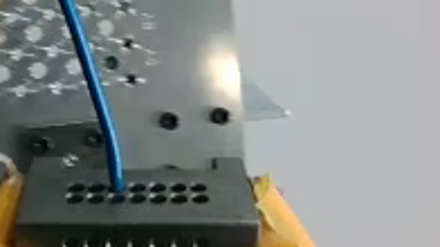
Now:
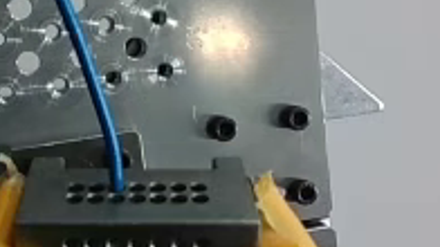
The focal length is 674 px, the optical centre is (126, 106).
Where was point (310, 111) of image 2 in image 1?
[233, 113]
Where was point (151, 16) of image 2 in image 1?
[123, 42]
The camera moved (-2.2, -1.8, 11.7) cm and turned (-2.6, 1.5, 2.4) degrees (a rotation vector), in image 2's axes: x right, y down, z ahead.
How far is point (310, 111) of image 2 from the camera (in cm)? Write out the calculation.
Same point in image 1: (233, 113)
Lens distortion: small
With the camera's turn undone = (233, 113) rotated by (2.6, -1.5, -2.4) degrees = (215, 78)
Disparity in x = 215 - 310 = -95 px
Pixels from centre = 215 - 126 = 89 px
Depth = (focal length * move right - pixels from centre * move ahead) / disparity = (674 * (-2.2) - 89 * 11.7) / (-95) = (-1482.8 - 1041.3) / (-95) = -2524.1 / (-95) = 26.6 cm
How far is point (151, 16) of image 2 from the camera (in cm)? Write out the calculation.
Same point in image 1: (123, 42)
Lens distortion: small
With the camera's turn undone = (123, 42) rotated by (2.6, -1.5, -2.4) degrees = (102, 12)
Disparity in x = 102 - 151 = -49 px
Pixels from centre = 102 - 126 = -24 px
Depth = (focal length * move right - pixels from centre * move ahead) / disparity = (674 * (-2.2) - (-24) * 11.7) / (-49) = (-1482.8 - (-280.8)) / (-49) = -1202 / (-49) = 24.5 cm
